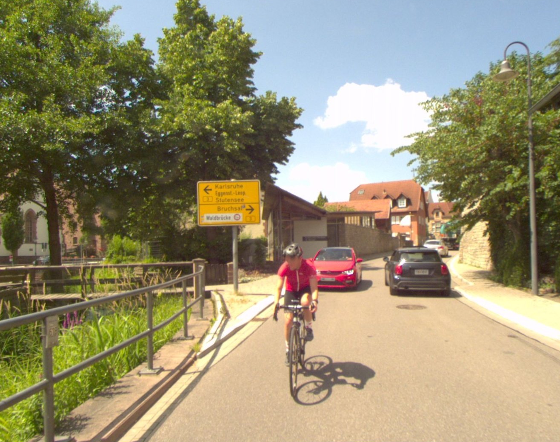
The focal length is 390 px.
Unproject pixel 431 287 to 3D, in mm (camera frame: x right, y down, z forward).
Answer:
(4049, 1764, 9919)

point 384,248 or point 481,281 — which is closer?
point 481,281

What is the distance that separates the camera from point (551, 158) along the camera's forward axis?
37.8ft

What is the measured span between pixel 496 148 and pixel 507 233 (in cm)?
419

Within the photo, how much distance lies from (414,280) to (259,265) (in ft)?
40.7

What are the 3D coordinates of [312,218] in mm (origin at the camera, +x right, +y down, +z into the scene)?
(2423, -112, 27438)

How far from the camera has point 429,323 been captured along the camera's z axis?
7953 millimetres

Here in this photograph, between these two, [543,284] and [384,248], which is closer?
[543,284]

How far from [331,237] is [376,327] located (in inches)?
902

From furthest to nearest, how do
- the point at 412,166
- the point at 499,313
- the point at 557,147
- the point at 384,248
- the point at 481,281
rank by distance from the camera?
the point at 384,248 > the point at 481,281 > the point at 412,166 > the point at 557,147 > the point at 499,313

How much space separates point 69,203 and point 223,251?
318 inches

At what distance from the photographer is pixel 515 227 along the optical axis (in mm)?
12770

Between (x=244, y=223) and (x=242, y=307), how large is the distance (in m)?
2.47

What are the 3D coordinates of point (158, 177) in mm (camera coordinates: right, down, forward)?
(-6811, -2397, 22654)

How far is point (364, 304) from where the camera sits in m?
10.6

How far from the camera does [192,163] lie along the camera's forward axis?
21872 millimetres

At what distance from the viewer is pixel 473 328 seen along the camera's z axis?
301 inches

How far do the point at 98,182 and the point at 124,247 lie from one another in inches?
319

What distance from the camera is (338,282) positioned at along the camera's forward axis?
12.1 metres

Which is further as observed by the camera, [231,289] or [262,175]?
[262,175]

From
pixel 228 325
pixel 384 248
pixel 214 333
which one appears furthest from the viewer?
pixel 384 248

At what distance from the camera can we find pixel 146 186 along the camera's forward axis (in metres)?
20.9

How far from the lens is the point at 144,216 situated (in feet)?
81.5
